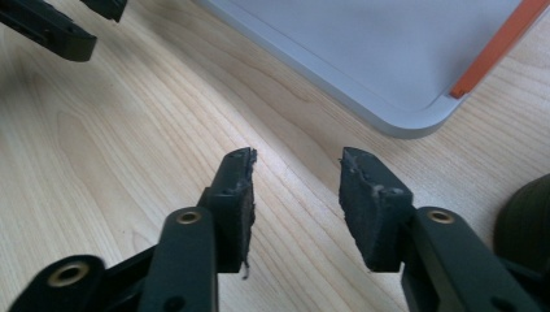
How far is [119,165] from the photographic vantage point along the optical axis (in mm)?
186

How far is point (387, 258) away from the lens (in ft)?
0.251

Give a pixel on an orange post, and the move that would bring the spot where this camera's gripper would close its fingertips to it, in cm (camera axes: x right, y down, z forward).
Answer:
(493, 48), offset (8.3, -5.1, 0.5)

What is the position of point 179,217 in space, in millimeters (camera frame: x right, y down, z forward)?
(-24, 16, 71)

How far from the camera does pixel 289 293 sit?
0.442 ft

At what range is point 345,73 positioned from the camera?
6.25 inches

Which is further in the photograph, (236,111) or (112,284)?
(236,111)

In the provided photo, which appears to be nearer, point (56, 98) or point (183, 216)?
point (183, 216)

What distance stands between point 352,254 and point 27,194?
0.222m

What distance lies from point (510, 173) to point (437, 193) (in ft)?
0.108

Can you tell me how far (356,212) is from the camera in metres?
0.088

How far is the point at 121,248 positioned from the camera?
16.5cm

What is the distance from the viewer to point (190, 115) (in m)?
0.186

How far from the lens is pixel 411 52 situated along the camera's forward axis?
0.152 meters

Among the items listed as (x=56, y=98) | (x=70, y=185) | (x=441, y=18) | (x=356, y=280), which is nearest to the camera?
(x=356, y=280)

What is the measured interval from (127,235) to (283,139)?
109mm

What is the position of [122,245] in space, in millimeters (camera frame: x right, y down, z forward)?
(-90, 53, 166)

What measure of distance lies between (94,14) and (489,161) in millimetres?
319
